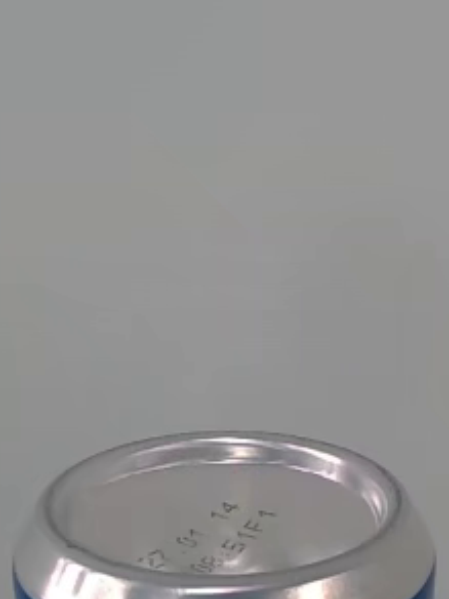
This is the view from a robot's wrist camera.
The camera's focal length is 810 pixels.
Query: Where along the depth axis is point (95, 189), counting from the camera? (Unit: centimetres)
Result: about 23.0cm
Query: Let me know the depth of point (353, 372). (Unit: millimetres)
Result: about 237mm
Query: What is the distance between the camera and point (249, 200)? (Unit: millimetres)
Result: about 224mm
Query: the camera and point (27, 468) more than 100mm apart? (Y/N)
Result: Y
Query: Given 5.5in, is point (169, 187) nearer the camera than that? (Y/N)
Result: N
